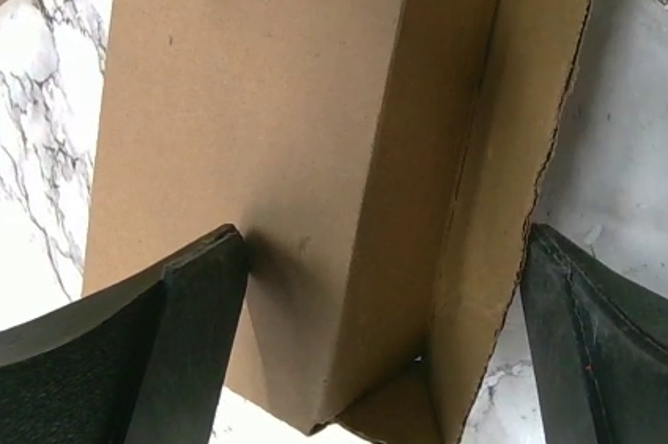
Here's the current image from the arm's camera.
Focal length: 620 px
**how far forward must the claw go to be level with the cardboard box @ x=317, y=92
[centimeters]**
Looks like 1.7 centimeters.

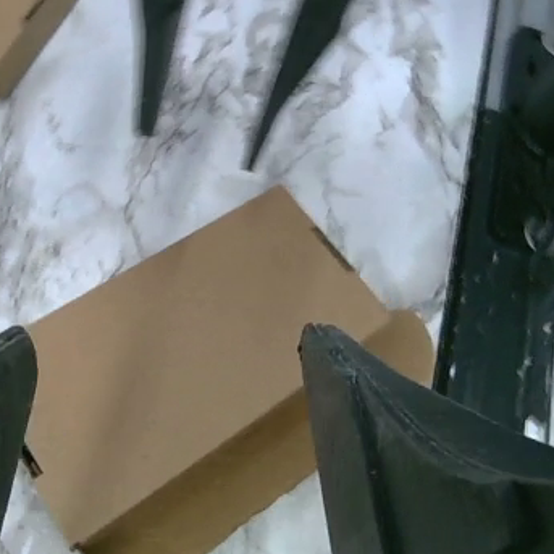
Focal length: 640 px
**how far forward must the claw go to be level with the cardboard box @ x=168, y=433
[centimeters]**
Looks like 3.4 centimeters.

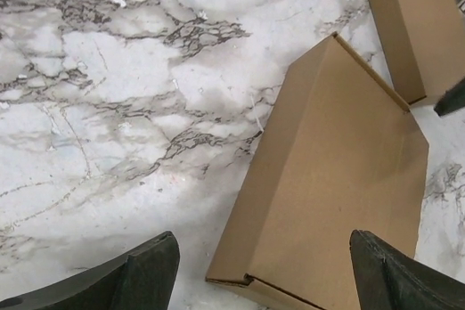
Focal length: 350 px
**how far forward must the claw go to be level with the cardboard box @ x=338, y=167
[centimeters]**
Looks like 7.3 centimeters.

